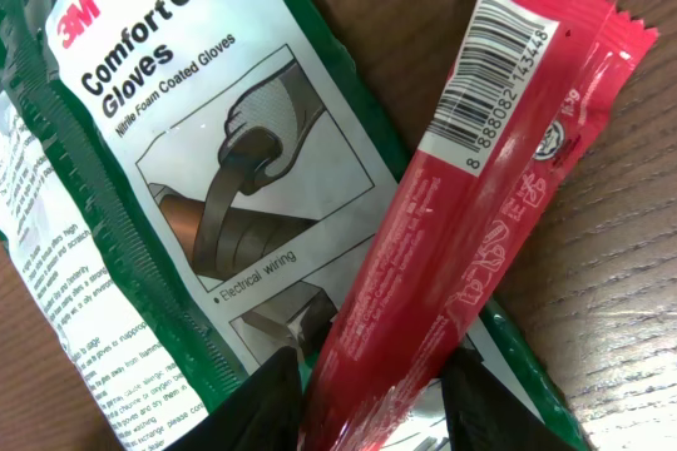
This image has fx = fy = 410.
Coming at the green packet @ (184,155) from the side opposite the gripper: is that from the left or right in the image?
left
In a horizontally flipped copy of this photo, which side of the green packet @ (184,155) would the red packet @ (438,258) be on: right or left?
left
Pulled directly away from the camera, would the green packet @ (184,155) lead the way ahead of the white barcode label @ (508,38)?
yes
